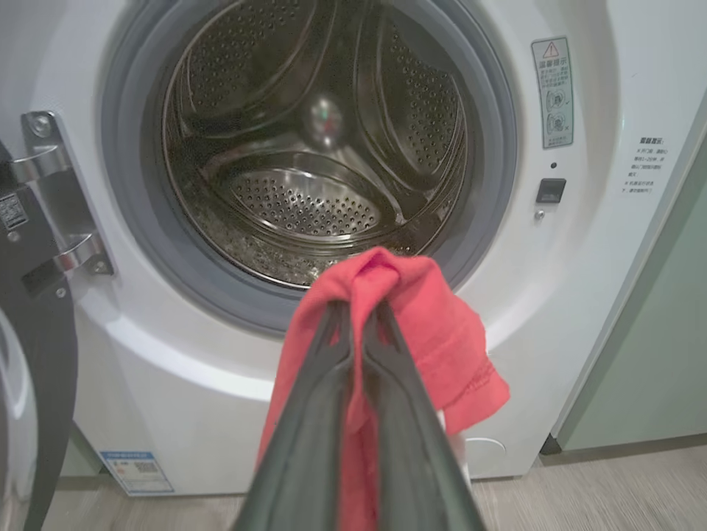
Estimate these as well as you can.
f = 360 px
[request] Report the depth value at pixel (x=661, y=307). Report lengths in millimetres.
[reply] I'd estimate 379 millimetres.
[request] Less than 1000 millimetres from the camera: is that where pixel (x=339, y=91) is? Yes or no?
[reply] yes
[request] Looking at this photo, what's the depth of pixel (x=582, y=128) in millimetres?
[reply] The depth is 282 millimetres.
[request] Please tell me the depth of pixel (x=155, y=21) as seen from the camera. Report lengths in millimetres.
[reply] Pixel (x=155, y=21) sits about 232 millimetres away.
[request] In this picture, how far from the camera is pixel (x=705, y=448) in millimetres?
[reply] Looks like 617 millimetres.
